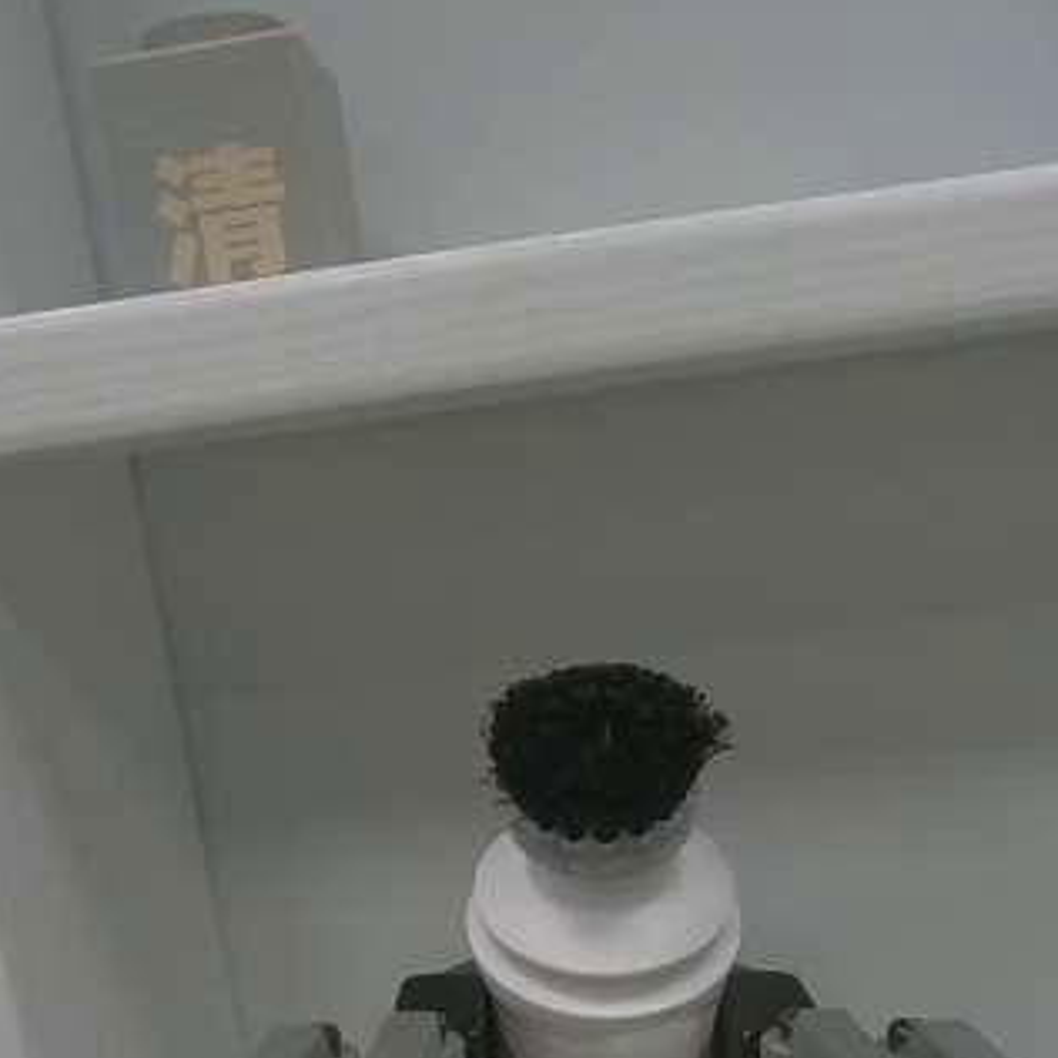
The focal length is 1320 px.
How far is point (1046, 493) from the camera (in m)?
0.26
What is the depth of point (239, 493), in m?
0.26
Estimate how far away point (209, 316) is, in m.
0.16
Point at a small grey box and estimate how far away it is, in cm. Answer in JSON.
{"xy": [225, 132], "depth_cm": 19.5}
